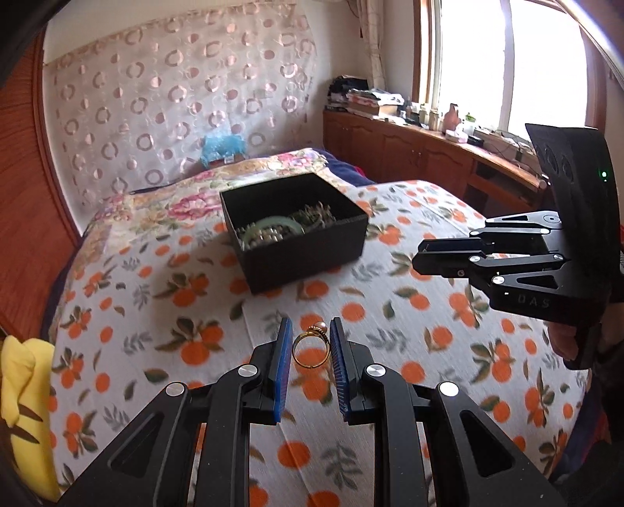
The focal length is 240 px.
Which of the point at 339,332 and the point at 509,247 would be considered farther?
the point at 509,247

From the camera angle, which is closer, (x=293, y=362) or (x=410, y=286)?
(x=293, y=362)

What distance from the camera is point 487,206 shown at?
1.237 m

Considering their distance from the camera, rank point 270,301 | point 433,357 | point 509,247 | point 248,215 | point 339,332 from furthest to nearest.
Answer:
point 248,215 → point 270,301 → point 433,357 → point 509,247 → point 339,332

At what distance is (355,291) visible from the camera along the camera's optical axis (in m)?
0.232

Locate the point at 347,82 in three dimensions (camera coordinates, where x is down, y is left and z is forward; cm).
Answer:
(-161.2, -31.3, 164.1)

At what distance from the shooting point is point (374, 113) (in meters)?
1.491

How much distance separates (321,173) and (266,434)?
1.240m

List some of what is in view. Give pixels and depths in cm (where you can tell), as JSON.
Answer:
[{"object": "gold ring", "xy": [310, 348]}, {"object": "orange-print bedspread", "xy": [410, 312], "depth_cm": 21.2}]

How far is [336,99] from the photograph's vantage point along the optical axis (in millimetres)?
1807

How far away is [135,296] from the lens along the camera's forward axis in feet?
0.712

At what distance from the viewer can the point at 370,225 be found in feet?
1.037

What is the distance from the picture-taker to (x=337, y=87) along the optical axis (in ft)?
5.682

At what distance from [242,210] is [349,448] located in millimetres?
278

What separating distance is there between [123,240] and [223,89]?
1491 millimetres

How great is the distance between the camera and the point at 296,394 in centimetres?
15.7

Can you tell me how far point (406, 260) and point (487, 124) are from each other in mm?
1785

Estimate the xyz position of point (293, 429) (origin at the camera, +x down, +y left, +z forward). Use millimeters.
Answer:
(113, 13, 138)
